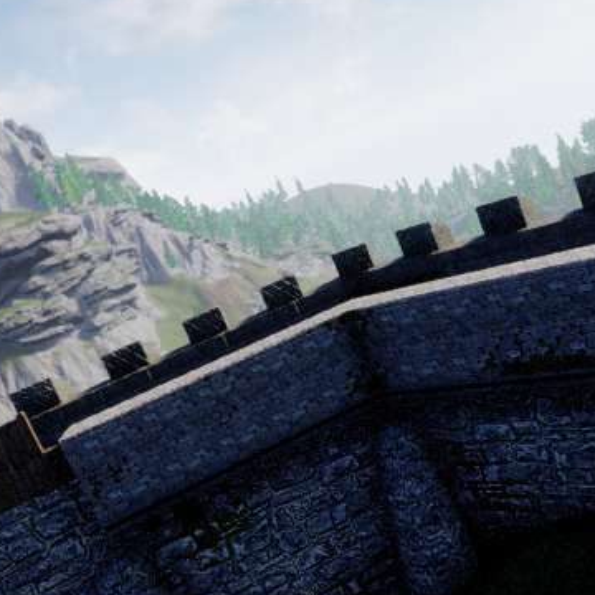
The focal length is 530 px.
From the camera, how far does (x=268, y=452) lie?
1542 cm

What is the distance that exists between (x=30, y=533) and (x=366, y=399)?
9.49 m

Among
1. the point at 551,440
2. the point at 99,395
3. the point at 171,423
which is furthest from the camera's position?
the point at 99,395

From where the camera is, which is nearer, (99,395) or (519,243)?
(519,243)

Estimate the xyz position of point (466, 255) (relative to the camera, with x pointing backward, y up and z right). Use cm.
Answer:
(-1639, 136, 544)

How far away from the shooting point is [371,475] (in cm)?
1629

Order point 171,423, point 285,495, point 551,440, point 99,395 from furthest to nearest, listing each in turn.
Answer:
point 99,395 → point 285,495 → point 171,423 → point 551,440

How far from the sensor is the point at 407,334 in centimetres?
1406

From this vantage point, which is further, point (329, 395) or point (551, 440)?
point (329, 395)

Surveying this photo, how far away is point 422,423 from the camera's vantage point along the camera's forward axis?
15598 millimetres

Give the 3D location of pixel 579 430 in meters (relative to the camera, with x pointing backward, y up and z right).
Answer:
(-12.86, -3.25, 6.98)

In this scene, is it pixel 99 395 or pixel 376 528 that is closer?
pixel 376 528

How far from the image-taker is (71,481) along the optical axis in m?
15.3

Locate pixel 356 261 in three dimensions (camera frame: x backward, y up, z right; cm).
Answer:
(-1911, 134, 220)

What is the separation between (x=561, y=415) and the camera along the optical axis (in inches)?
503

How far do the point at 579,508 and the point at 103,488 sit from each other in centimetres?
1237

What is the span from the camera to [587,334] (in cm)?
1130

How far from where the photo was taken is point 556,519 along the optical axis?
14274 millimetres

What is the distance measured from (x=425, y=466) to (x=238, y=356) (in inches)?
243

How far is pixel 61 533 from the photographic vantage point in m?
15.5

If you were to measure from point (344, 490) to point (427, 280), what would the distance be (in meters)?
7.02

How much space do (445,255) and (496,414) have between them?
5280 mm

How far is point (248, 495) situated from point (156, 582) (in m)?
3.29
